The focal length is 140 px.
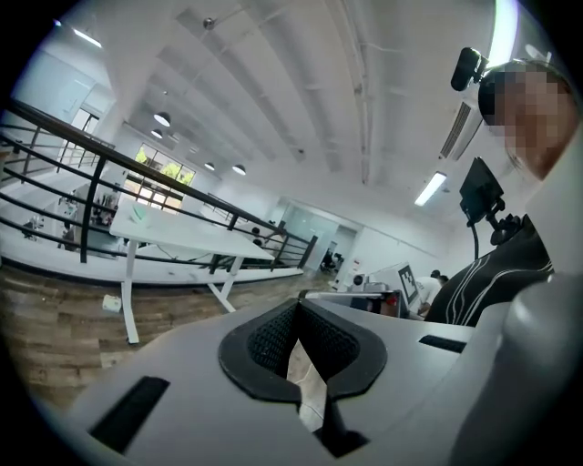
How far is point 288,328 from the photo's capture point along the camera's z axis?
0.087m

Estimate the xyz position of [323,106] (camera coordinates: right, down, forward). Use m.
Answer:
(0.634, -2.754, 2.375)

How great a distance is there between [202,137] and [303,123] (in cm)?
455.9

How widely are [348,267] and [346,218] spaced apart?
1454 mm

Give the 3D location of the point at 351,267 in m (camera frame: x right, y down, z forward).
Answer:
(1.575, 0.986, 3.644)

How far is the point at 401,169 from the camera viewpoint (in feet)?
9.144

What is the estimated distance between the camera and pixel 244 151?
5.300 m

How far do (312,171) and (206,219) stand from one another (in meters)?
4.426

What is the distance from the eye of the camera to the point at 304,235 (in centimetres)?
604.8

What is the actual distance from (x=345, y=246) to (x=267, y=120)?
17.886 feet

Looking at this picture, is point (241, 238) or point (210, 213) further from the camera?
point (210, 213)

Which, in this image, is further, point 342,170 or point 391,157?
point 342,170

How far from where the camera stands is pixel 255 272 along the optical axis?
8.569 ft

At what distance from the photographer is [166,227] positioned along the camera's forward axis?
0.654 m

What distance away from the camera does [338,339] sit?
0.064m

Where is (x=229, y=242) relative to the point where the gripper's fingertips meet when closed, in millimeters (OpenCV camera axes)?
(-575, 38, 1010)

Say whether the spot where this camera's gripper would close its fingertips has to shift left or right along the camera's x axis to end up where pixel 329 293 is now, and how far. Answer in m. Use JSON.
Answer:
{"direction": "right", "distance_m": 0.030}

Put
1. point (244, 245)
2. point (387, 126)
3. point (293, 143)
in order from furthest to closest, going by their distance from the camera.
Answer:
point (293, 143) → point (387, 126) → point (244, 245)

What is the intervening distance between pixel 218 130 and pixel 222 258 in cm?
522.7

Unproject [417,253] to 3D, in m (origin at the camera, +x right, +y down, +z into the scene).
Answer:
(3.341, 0.586, 3.004)

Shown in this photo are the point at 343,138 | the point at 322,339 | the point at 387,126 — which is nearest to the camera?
the point at 322,339

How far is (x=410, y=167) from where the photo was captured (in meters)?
2.526

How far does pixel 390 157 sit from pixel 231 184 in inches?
252.23

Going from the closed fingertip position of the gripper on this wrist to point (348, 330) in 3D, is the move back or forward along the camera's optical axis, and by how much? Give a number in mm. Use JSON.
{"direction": "back", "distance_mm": 48}

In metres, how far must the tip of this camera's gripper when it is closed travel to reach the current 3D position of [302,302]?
0.012

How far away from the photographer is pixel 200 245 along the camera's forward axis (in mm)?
754

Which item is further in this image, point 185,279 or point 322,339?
point 185,279
